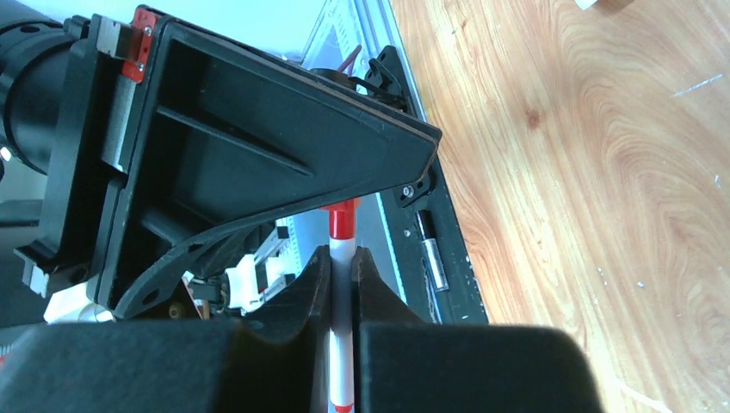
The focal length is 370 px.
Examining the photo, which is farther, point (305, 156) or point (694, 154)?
point (694, 154)

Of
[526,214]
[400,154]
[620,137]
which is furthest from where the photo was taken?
[526,214]

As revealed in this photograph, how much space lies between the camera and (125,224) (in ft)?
0.376

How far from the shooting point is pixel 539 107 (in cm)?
29.7

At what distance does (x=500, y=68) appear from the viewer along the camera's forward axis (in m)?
0.328

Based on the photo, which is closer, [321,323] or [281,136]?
[321,323]

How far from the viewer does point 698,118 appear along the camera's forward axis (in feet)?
0.689

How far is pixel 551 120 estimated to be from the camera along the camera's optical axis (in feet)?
0.943

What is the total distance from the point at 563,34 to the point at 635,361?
0.236 m

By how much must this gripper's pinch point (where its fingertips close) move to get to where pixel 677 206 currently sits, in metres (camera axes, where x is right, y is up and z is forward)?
(0.195, 0.018, 0.070)

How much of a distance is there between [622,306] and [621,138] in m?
0.113

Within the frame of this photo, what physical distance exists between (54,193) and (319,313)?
0.316 feet

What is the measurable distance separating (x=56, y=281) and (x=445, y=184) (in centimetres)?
33.8

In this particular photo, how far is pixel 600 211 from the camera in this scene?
0.258 metres

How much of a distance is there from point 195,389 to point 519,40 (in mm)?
351

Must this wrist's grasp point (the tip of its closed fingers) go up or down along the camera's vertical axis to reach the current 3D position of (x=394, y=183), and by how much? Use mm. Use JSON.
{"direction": "up", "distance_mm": 25}

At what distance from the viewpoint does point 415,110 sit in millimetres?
429

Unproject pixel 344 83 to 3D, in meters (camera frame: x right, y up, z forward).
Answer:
(-0.017, 0.123, 0.376)

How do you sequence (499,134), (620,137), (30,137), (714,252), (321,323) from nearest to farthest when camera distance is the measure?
1. (321,323)
2. (30,137)
3. (714,252)
4. (620,137)
5. (499,134)

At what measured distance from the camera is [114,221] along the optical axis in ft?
0.381

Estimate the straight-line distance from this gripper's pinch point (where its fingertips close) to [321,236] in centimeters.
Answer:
53.6

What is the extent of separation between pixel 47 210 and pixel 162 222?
3.6 cm

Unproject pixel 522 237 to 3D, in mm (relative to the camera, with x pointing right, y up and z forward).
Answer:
(137, -28, 313)

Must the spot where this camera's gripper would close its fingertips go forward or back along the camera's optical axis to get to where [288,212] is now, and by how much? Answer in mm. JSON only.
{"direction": "back", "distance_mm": 35}

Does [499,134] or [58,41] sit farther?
[499,134]

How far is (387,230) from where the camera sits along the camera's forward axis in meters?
0.486

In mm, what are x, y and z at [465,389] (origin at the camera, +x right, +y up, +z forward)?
(8, -15, 30)
